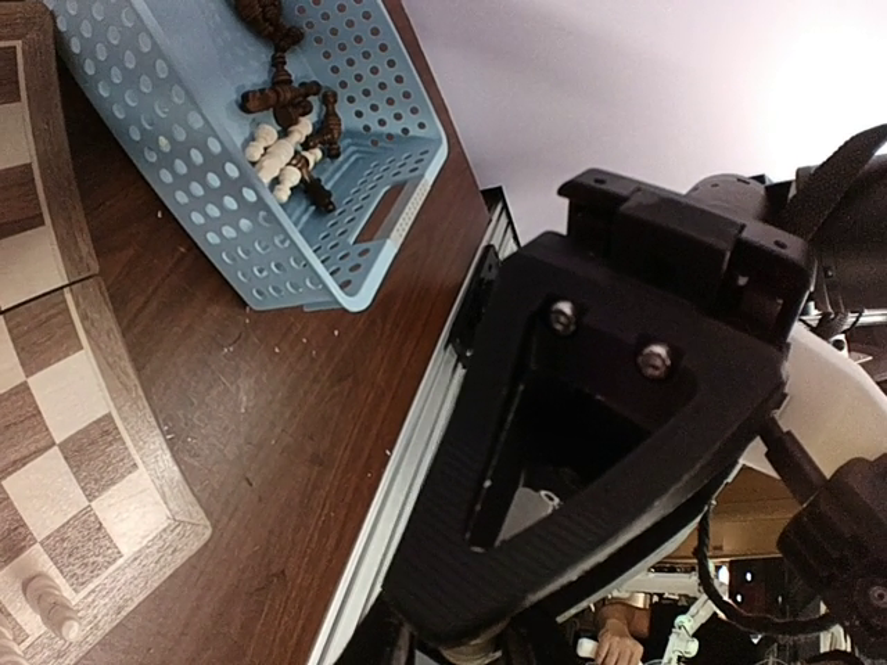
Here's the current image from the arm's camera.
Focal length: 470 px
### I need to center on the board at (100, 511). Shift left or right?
Left

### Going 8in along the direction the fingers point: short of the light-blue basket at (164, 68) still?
Nope

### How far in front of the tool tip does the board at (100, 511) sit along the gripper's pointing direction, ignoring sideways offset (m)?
0.047m

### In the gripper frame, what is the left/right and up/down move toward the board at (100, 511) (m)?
Left by 0.158m, down by 0.044m

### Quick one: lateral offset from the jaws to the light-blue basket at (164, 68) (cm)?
Left by 12.5cm

